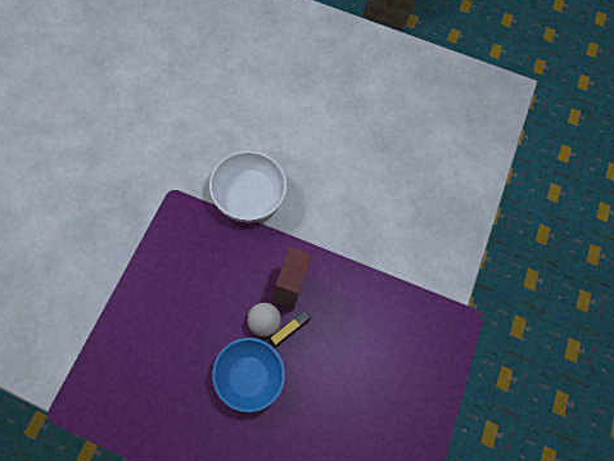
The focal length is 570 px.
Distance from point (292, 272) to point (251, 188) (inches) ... 6.8 in
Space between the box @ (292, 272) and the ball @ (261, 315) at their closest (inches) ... 0.4 in
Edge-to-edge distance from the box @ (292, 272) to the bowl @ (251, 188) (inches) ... 2.6 in
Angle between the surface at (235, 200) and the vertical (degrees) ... 90 degrees
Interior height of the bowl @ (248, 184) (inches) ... 1.1 in
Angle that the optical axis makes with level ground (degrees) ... 67 degrees
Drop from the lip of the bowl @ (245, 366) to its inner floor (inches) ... 0.8 in
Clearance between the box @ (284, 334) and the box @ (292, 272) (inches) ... 0.5 in
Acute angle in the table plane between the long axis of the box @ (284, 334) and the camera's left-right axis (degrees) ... 40 degrees
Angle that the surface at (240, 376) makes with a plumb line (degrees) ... 90 degrees
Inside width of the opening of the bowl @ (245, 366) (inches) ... 3.2 in
